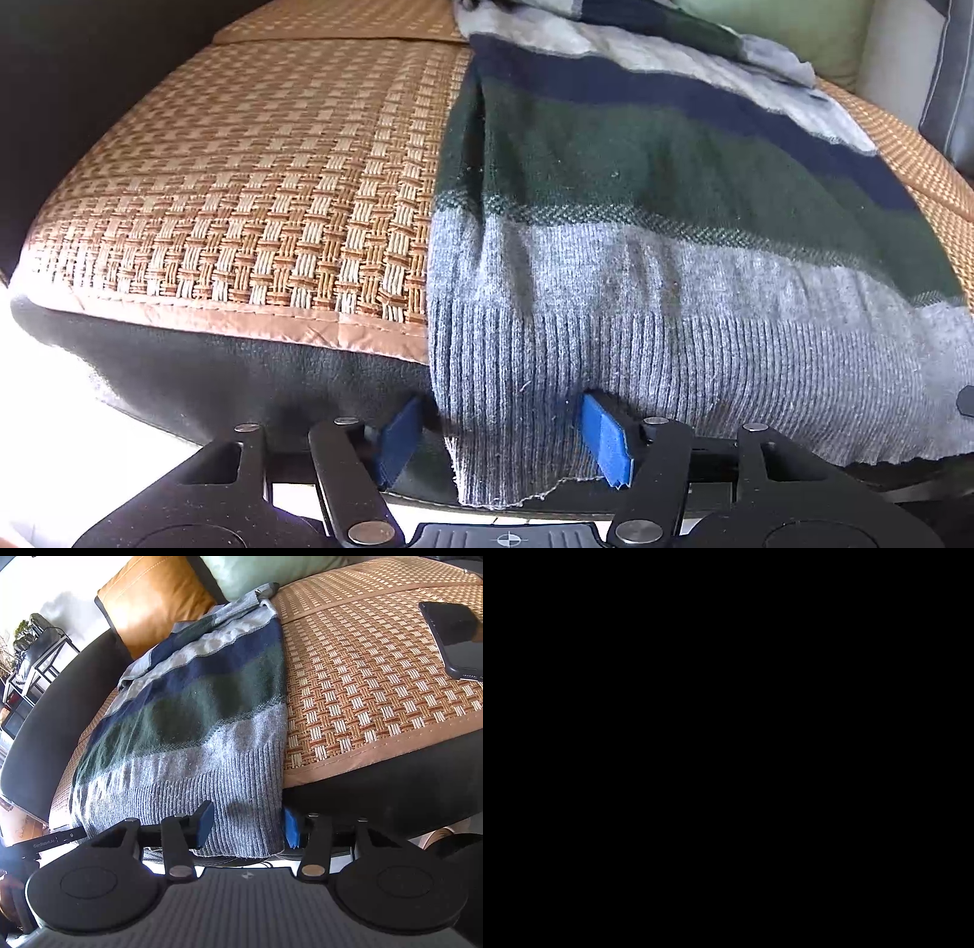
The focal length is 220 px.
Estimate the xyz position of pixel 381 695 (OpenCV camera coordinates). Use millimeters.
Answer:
(96, -44, 134)

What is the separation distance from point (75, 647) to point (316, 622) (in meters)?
1.399

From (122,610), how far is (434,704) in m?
0.905

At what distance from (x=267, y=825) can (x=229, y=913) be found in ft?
0.307

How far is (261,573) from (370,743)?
1.953 feet

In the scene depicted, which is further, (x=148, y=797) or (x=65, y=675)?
(x=65, y=675)

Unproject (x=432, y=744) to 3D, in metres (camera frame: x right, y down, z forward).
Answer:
(0.110, -0.008, 0.099)

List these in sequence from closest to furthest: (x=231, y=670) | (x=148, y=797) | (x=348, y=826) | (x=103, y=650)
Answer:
(x=348, y=826) < (x=148, y=797) < (x=231, y=670) < (x=103, y=650)

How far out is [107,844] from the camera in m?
0.071

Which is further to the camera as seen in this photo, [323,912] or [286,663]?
[286,663]

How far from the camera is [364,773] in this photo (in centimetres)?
12.0

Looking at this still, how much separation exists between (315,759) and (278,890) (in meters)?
0.101

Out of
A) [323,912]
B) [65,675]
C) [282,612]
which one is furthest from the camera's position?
[65,675]

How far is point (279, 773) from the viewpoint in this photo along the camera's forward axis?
5.60 inches

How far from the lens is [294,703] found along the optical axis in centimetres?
17.5

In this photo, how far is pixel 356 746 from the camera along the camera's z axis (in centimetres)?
12.8

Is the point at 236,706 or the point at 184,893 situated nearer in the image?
the point at 184,893

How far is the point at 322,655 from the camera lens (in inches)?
7.61

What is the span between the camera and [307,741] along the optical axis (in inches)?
5.88

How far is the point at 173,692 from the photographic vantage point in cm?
29.3

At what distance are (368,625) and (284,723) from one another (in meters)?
0.158

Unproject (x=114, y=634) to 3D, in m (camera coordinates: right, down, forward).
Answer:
(-0.601, -0.561, 0.776)

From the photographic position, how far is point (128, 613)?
59.5 cm
